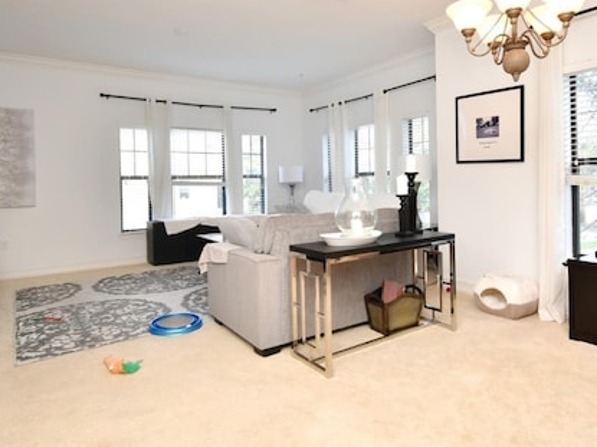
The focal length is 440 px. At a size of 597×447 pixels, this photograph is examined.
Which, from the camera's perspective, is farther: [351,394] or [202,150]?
[202,150]

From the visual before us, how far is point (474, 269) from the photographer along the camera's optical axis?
163 inches

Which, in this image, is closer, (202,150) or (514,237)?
(514,237)

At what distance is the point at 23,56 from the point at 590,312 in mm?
6361

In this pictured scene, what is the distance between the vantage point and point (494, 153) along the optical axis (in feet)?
12.5

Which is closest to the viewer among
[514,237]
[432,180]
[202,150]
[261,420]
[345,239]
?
[261,420]

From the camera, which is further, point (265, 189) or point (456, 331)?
point (265, 189)

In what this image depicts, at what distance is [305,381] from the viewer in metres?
2.49

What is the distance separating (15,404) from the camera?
7.93ft

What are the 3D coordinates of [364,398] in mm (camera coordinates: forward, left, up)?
(2257, -348, -895)

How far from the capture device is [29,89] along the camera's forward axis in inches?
217

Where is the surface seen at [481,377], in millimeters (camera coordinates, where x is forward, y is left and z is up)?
(2424, -1034, -862)

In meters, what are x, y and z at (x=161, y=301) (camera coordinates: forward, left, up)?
(4.30, 1.29, -0.73)

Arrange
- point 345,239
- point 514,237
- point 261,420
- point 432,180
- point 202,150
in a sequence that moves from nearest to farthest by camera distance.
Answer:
point 261,420
point 345,239
point 514,237
point 432,180
point 202,150

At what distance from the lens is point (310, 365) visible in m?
2.69

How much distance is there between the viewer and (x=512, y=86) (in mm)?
3603

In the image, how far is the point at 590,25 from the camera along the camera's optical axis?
3.04 meters

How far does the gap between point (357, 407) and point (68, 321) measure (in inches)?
107

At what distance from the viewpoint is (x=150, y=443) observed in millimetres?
1986

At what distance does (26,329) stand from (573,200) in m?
4.46

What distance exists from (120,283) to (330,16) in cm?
364

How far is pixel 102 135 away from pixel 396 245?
4777 mm

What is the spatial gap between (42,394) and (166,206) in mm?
4011
